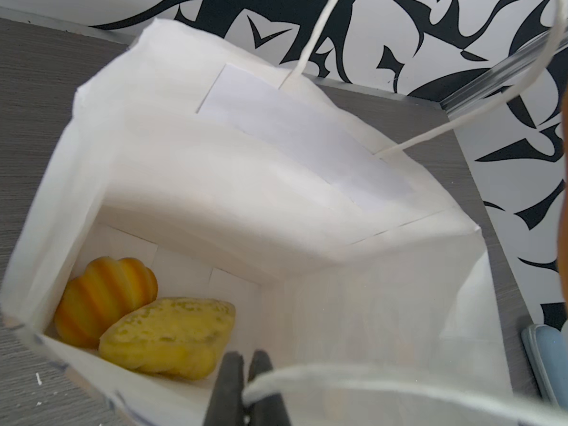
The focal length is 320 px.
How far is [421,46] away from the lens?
650mm

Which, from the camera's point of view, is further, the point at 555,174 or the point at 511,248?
the point at 511,248

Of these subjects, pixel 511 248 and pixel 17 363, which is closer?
pixel 17 363

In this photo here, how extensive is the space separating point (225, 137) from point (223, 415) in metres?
0.150

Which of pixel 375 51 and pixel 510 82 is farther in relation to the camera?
pixel 510 82

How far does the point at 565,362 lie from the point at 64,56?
37.00 inches

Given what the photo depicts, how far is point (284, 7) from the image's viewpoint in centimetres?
46.5

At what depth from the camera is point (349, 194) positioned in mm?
230

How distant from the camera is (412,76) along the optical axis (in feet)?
2.401

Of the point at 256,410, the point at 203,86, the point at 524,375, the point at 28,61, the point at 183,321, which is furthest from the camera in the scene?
the point at 524,375

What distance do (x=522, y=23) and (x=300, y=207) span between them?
70.4cm

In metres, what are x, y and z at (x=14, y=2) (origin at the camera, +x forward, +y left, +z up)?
(0.342, 0.341, 0.249)

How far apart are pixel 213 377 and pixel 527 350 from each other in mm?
667

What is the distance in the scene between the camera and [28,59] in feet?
1.073

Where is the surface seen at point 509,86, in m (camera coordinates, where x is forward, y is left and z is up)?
(0.770, -0.496, 0.267)

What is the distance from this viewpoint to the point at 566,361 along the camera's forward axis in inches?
26.35

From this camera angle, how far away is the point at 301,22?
0.501 meters

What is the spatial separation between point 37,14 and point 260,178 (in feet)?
1.313

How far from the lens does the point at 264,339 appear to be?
0.347 metres

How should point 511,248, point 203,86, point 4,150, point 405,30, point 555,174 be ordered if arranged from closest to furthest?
point 203,86
point 4,150
point 405,30
point 555,174
point 511,248

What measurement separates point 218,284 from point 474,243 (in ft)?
0.779

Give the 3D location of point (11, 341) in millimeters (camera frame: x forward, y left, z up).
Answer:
(256, 242, -107)

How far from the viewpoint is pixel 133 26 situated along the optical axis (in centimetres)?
41.9
